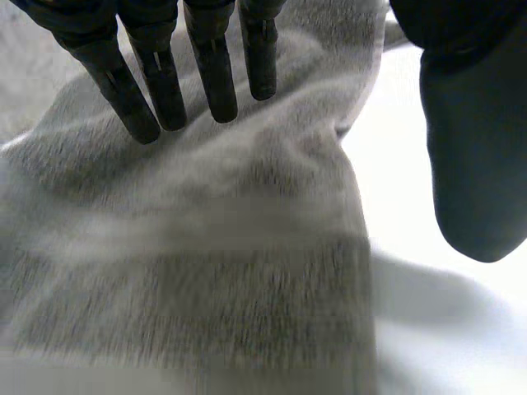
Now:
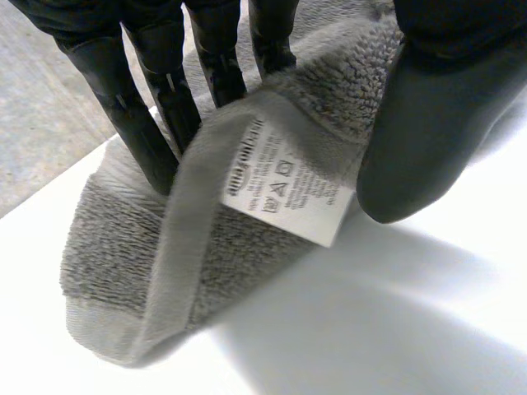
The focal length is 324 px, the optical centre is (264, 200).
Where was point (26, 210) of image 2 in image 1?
out of view
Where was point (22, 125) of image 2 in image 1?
out of view
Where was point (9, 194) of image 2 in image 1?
out of view
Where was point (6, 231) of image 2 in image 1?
out of view
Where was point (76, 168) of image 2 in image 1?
out of view
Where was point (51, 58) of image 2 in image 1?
out of view
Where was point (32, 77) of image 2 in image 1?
out of view
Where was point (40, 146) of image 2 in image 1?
out of view
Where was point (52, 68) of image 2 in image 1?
out of view
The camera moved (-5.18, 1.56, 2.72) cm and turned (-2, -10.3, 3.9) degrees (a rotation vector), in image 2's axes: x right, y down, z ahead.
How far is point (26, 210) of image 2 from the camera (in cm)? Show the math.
Same point in image 1: out of view, so can't triangulate
Depth ≈ 50.8 cm
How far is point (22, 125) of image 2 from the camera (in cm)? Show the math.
Same point in image 1: out of view, so can't triangulate
Depth ≈ 54.2 cm
